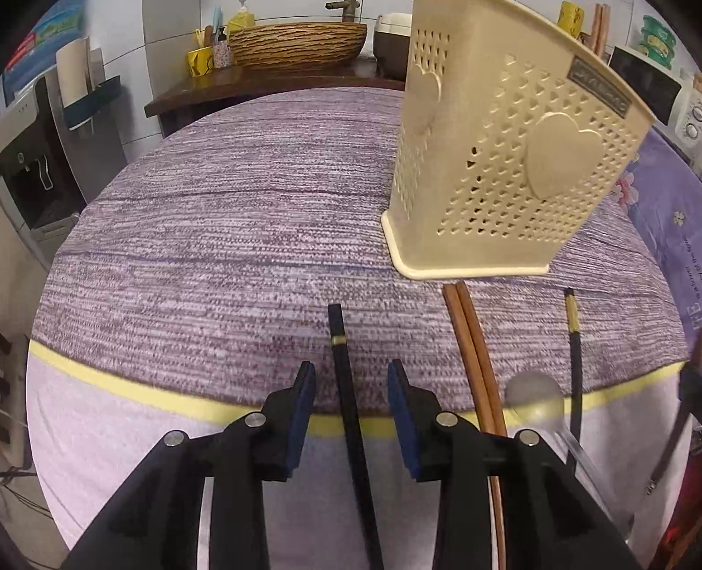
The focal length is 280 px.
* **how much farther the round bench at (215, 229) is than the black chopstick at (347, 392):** 0.054 metres
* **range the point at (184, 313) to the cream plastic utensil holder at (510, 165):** 0.186 metres
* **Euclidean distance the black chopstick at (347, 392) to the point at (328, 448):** 0.029 metres
